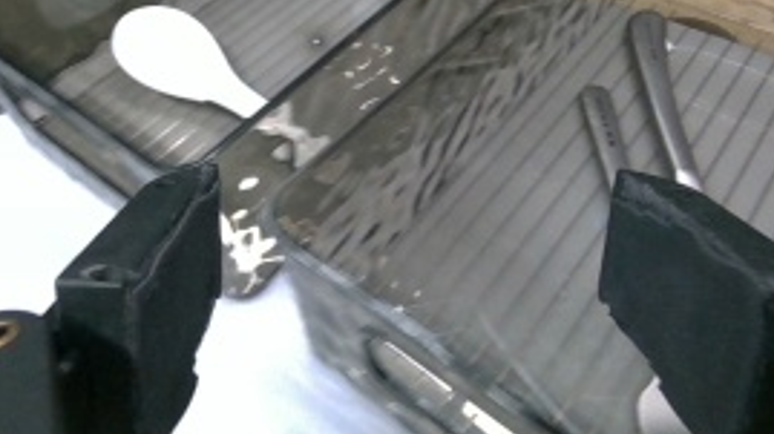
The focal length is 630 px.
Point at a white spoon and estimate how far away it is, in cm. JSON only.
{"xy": [165, 50], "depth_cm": 29.7}
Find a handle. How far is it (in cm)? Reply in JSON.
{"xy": [645, 27], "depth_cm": 30.0}
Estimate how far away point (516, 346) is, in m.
0.208
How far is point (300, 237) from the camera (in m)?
0.177
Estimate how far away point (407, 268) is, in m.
0.230
